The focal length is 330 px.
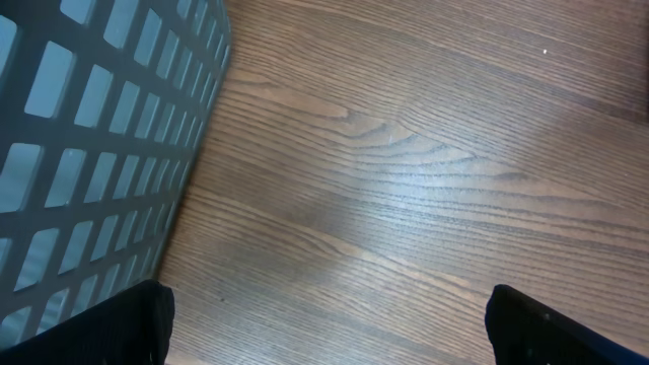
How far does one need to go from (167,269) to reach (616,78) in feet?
1.585

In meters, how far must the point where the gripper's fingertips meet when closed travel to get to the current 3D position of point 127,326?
0.050

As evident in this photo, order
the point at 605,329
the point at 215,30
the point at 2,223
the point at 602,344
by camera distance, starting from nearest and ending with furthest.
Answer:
1. the point at 602,344
2. the point at 2,223
3. the point at 215,30
4. the point at 605,329

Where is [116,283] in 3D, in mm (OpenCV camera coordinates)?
(-145, 68, 224)

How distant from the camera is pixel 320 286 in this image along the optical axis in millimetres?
325

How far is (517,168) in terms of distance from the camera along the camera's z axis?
323 millimetres

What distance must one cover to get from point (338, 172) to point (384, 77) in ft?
0.344

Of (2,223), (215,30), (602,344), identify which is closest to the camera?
(602,344)

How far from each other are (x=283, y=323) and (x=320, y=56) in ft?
0.877

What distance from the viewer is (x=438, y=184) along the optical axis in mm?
324

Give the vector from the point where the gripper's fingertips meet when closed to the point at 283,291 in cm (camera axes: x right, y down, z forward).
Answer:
(-4.2, 7.2, 23.0)

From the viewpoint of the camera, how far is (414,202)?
32.4cm

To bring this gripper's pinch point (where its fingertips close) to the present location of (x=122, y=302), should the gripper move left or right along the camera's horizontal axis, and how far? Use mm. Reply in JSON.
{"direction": "left", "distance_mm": 48}

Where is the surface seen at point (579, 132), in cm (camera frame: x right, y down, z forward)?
(25.0, -5.1, 32.3)

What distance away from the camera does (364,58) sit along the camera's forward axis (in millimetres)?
325

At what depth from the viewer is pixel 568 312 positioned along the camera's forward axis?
1.056 feet

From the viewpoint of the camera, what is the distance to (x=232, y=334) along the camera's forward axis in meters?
0.326

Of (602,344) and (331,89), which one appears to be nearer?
(602,344)

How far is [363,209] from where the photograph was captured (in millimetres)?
324

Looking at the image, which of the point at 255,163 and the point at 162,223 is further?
the point at 255,163

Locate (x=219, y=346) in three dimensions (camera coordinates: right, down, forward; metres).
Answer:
(-0.107, 0.161, 0.326)

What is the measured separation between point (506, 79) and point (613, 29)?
0.116m

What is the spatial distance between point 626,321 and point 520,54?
28.4cm

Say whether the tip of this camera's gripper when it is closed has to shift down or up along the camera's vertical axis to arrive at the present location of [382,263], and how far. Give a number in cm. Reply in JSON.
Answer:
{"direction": "down", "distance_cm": 4.4}

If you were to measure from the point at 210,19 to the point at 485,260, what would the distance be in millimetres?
321

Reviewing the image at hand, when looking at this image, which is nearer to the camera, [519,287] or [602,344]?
[602,344]

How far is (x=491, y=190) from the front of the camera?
323 mm
